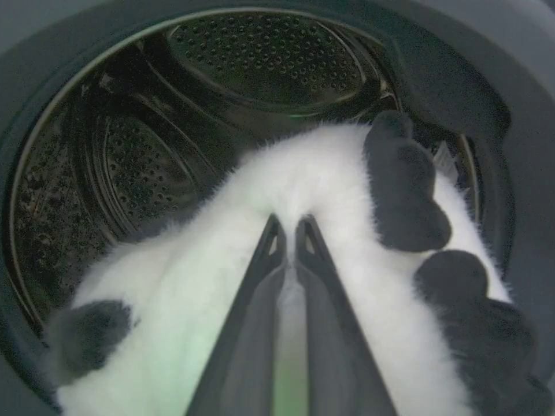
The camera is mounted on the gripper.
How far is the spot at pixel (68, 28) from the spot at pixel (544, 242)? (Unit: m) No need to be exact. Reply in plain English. Straight-line distance, the spot at pixel (68, 28) to the spot at pixel (544, 242): 0.21 m.
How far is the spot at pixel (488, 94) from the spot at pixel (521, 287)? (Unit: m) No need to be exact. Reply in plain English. Straight-line distance, the spot at pixel (488, 94) to the spot at pixel (521, 287): 0.11 m.
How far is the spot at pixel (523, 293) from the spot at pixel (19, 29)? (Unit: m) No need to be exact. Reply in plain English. Straight-line distance, the spot at pixel (523, 293) to the spot at pixel (19, 29): 0.23 m.
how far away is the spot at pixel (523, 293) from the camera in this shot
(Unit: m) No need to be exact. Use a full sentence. Along the camera's viewing axis, the spot at pixel (523, 293) is 0.14 m out.
